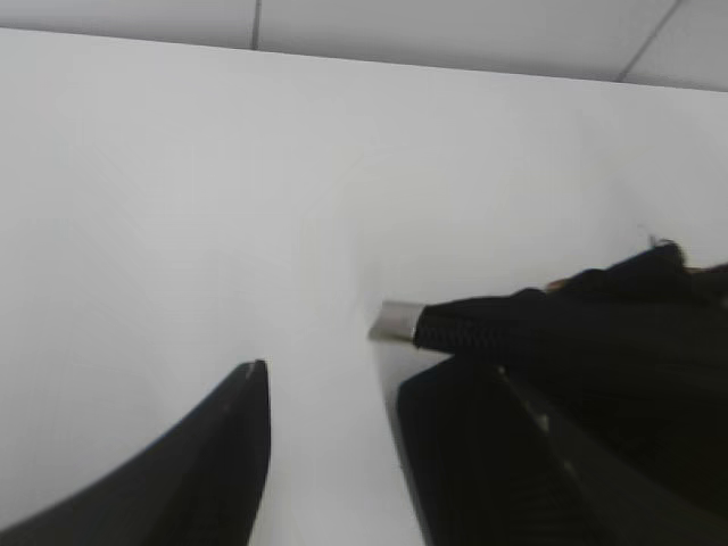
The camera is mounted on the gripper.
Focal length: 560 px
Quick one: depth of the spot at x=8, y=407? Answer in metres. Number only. 0.237
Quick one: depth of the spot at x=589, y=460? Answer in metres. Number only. 0.081
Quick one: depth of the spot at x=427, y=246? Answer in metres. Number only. 0.353
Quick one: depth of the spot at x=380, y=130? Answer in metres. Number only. 0.394
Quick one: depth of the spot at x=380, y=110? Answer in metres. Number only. 0.404
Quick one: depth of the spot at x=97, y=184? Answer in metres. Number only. 0.302
